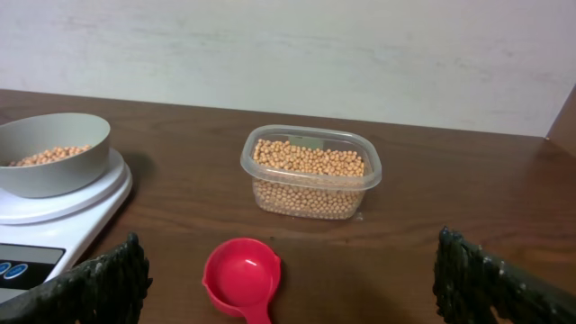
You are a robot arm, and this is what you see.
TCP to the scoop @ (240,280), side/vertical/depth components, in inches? 1.6 inches to the left, then 5.3 inches down, then 4.7 inches forward
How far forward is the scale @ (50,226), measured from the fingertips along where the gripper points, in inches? 6.1 inches
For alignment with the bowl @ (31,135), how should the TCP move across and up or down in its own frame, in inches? 11.5 inches to the left, then 1.6 inches down
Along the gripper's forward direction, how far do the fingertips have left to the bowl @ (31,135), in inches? 9.3 inches
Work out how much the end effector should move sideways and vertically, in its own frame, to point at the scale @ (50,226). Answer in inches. 9.0 inches to the left, then 4.1 inches down
